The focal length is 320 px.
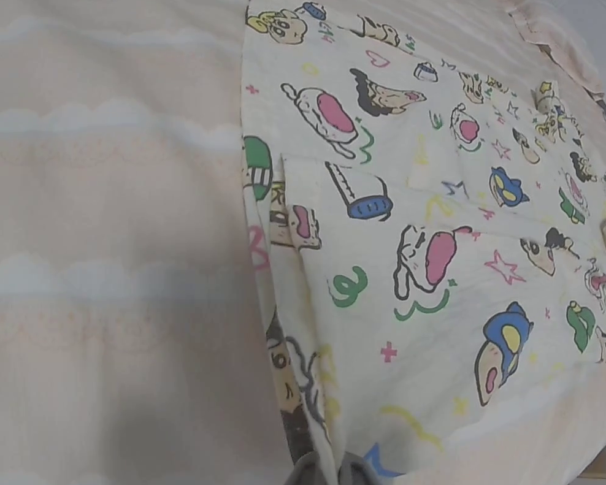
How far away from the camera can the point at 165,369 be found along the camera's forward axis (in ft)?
0.336

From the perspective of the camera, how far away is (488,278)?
14.8 cm

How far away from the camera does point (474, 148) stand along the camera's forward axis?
24.0cm

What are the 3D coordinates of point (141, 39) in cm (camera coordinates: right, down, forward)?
(-9.7, -12.3, 16.8)

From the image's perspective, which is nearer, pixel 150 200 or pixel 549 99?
pixel 150 200

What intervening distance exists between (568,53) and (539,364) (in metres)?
0.983

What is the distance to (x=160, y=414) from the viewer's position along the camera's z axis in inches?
3.74

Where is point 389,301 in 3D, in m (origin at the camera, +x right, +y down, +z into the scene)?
(0.035, 0.023, 0.123)

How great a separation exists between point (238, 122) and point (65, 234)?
0.312ft

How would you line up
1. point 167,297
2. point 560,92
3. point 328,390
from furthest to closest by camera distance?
1. point 560,92
2. point 167,297
3. point 328,390

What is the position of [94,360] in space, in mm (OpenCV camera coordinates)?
(-74, 38, 96)

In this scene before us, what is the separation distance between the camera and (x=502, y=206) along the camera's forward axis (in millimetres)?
219

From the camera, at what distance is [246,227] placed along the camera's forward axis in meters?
0.136

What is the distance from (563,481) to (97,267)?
0.312 metres

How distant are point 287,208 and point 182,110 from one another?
0.078m

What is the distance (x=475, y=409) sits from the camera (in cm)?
10.4

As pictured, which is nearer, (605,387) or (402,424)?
(402,424)

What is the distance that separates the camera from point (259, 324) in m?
0.120

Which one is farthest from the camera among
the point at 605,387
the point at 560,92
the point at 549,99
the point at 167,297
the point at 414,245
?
the point at 560,92

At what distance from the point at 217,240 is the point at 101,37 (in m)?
0.152

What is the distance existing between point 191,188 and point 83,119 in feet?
0.218

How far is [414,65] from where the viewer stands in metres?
0.259

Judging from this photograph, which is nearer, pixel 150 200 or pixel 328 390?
pixel 328 390
